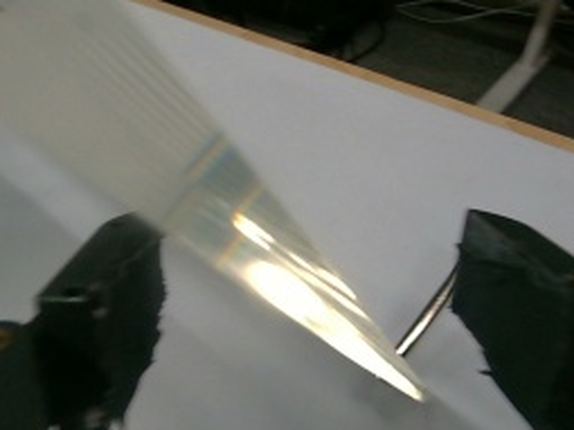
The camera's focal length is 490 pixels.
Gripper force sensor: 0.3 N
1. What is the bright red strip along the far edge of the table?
The strip is light brown, not red.
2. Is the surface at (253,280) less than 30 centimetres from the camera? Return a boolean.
True
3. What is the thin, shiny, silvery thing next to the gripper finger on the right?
It looks like a thin metal rod.
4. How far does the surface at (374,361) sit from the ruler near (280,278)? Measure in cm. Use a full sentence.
A string stretched from the ruler near (280,278) to the surface at (374,361) would measure 5.7 centimetres.
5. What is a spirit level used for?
It is used to check whether a surface is level or upright.
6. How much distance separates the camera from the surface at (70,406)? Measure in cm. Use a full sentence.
In this image, the depth of the surface at (70,406) is roughly 6.5 centimetres.
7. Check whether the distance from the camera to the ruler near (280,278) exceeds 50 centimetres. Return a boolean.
False
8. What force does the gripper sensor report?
0.3 N
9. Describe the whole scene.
Two dark gripper fingers reach in from the left and right over a white tabletop. A clear, shiny, tapering piece lies across the view with bright light reflecting off it, and a thin metal rod is near its tip. Beyond the table's edge is a dark floor area with some cables.
